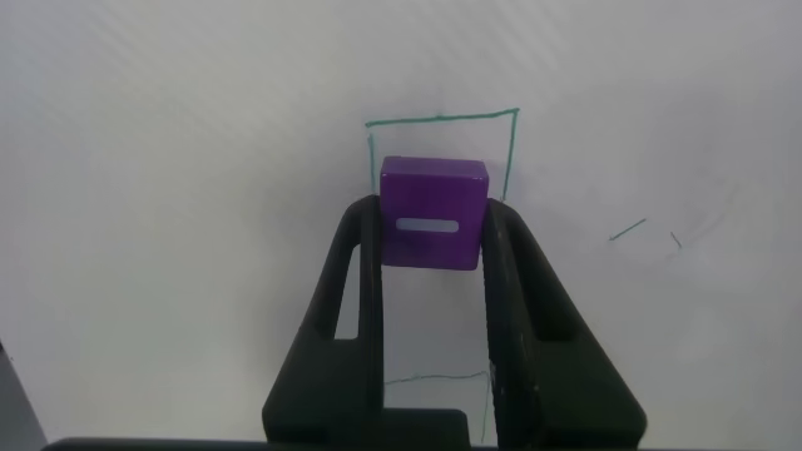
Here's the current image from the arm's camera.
will need to grip the block at pixel (432, 201), how wide is it
approximately 2.9 centimeters

What depth does the camera see the block at pixel (432, 201) at?
approximately 11.3 centimeters

